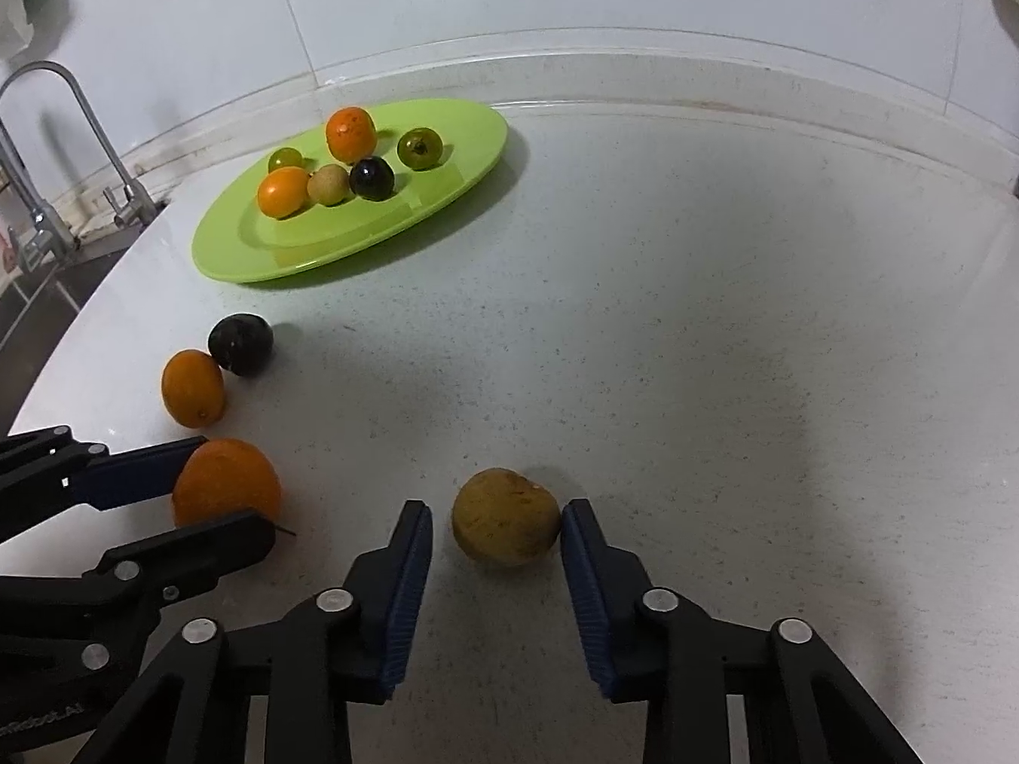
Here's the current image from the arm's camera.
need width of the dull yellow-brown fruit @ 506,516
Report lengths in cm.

2.8 centimeters

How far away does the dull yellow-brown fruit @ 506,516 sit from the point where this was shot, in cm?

11.2 centimeters

